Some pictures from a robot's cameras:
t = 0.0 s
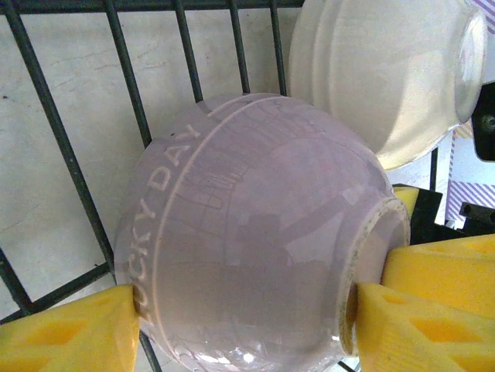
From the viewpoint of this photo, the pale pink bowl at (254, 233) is 8.0 cm away.
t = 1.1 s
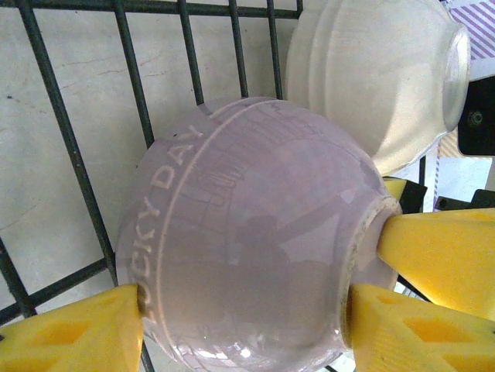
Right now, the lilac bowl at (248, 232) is 2.5 cm from the gripper tips.
